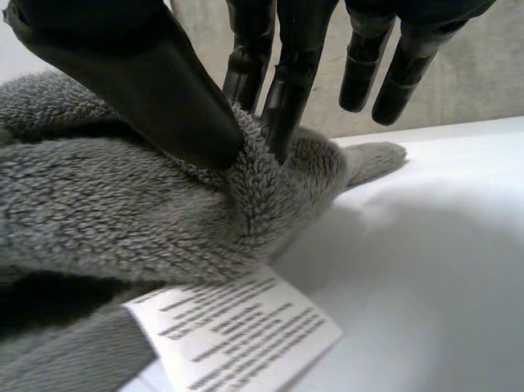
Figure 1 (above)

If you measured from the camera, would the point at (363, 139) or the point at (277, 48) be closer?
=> the point at (363, 139)
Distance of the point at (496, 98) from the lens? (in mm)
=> 449 mm
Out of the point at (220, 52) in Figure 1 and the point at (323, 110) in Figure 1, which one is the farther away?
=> the point at (220, 52) in Figure 1
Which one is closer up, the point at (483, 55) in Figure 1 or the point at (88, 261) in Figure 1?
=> the point at (88, 261) in Figure 1
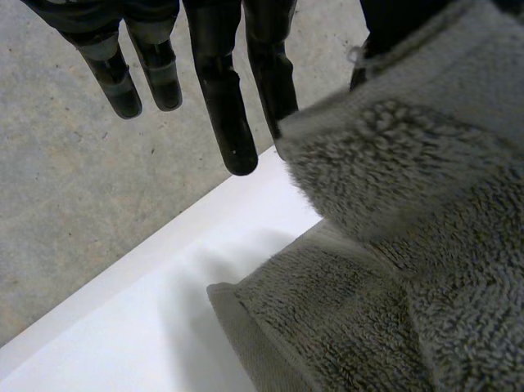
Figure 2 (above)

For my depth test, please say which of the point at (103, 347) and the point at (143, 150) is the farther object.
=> the point at (143, 150)
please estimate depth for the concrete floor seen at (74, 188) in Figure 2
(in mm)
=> 427 mm
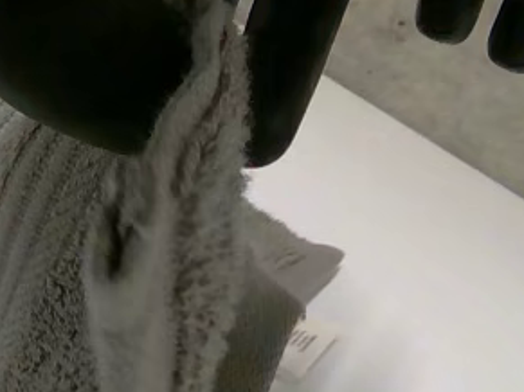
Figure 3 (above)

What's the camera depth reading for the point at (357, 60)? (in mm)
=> 679 mm
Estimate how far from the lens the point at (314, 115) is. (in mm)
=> 579 mm
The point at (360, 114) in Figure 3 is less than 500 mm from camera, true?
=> no
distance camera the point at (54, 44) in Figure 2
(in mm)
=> 405 mm
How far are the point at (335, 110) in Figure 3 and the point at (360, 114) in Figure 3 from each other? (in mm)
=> 31 mm
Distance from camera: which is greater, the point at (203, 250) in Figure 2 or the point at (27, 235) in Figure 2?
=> the point at (27, 235) in Figure 2
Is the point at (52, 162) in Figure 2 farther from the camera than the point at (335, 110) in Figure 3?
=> no
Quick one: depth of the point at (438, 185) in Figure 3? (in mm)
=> 565 mm
